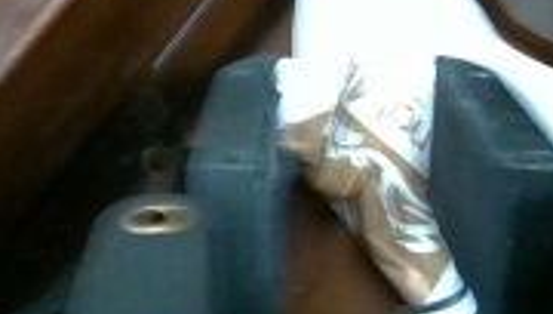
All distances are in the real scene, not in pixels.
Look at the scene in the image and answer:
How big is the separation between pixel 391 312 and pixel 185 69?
2.10 inches

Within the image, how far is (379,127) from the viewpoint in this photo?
0.096 m

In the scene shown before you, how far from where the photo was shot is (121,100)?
0.112 metres

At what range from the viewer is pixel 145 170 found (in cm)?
11.3

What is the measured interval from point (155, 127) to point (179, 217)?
49mm

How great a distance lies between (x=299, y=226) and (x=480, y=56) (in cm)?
3.9

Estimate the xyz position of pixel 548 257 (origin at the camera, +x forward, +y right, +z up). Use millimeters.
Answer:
(73, 30, -11)

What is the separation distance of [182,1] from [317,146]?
3.3 centimetres

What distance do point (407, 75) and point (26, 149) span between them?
5.4 centimetres

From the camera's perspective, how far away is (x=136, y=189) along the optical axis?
11.3 cm

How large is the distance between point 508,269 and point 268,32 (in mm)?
61

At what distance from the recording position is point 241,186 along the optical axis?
72 mm

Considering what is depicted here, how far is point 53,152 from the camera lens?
0.099 meters

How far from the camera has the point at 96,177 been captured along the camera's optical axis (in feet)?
0.369

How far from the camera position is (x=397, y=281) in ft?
0.332

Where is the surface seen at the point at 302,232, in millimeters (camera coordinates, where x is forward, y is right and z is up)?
(110, 4, -12)

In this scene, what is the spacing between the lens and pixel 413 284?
10.0 cm

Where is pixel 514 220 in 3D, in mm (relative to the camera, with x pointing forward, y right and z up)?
(72, 26, -7)
